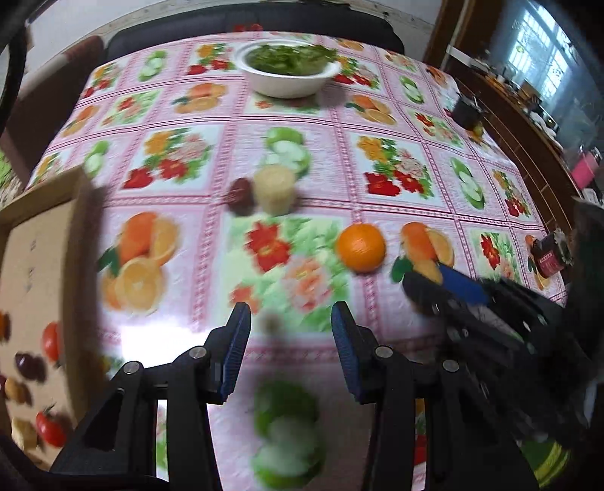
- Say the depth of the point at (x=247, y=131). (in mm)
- It's about 233 millimeters away.
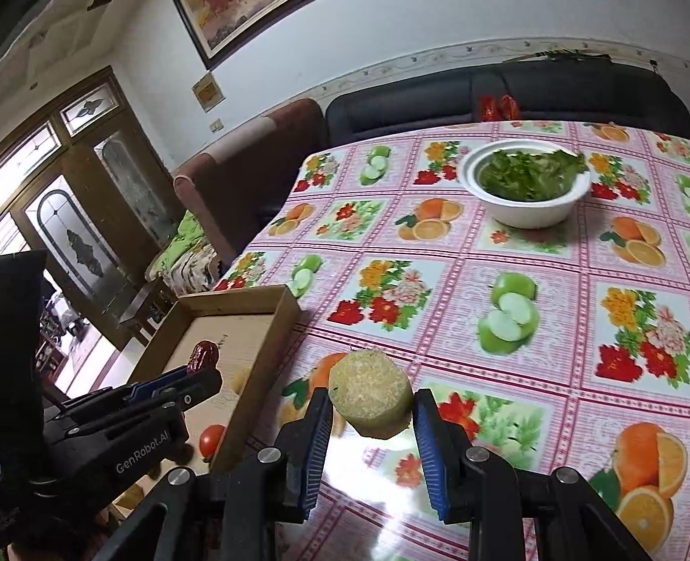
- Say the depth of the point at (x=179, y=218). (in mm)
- It's about 3083 millimeters away.
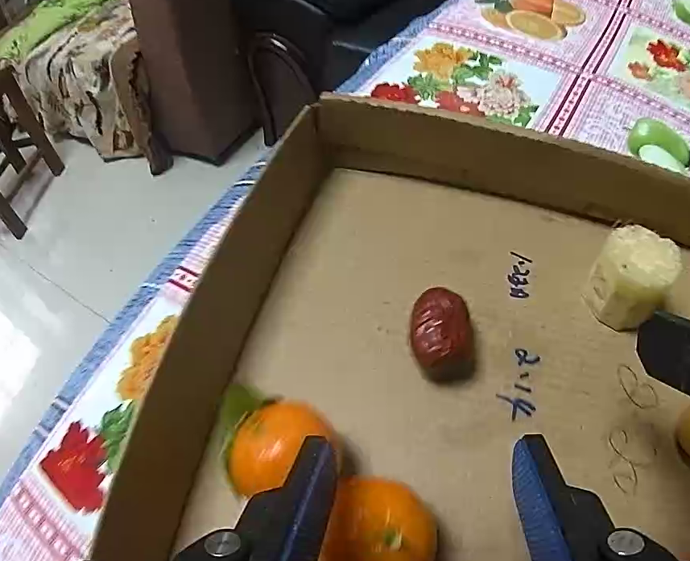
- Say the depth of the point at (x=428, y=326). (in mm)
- It's about 165 millimeters away.
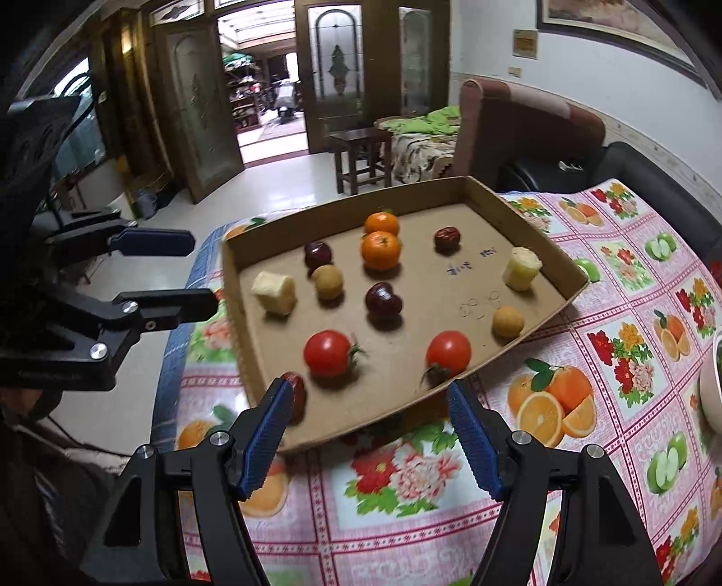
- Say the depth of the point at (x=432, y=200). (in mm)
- It's about 321 millimeters away.
